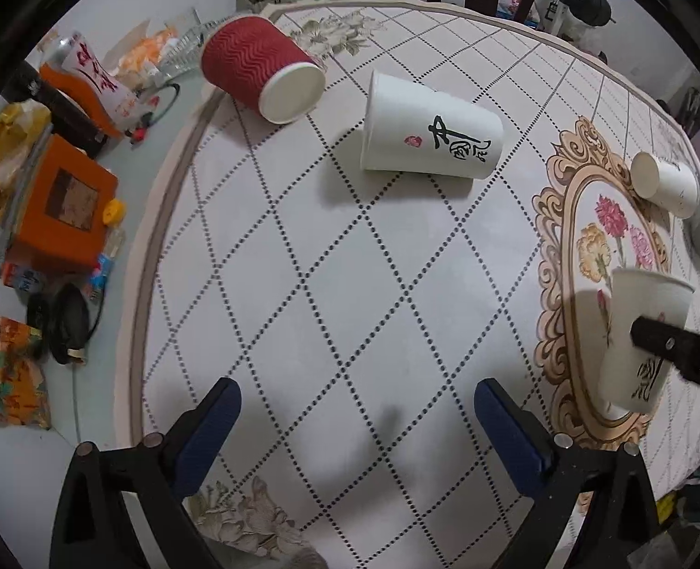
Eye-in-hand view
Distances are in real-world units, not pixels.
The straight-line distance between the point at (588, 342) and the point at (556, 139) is 0.194 m.
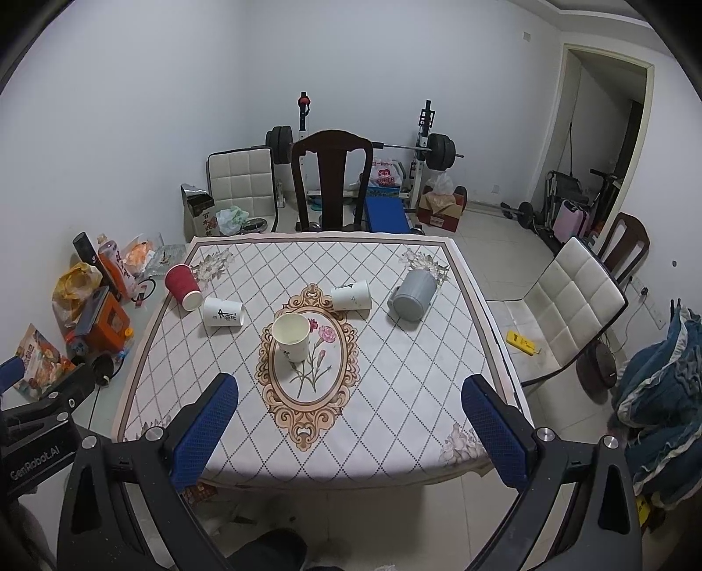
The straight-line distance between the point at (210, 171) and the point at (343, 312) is 1.312 m.
